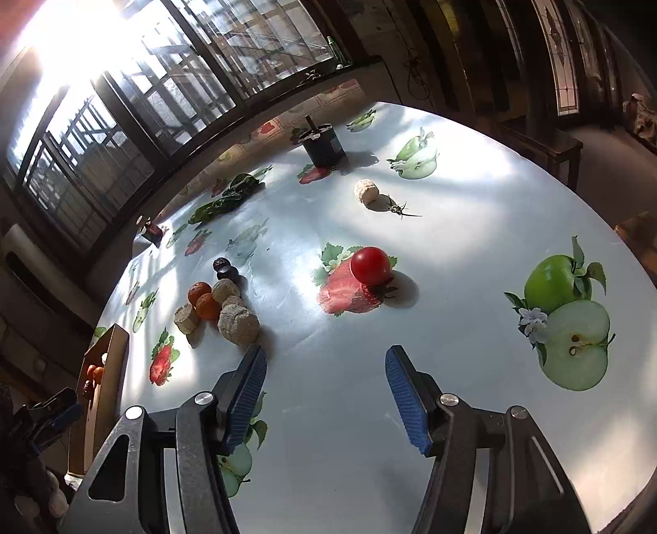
gripper opening for the cherry tomato: 3 cm
camera range to the lone beige chunk: 25 cm
the insect vs the cherry tomato closest: the cherry tomato
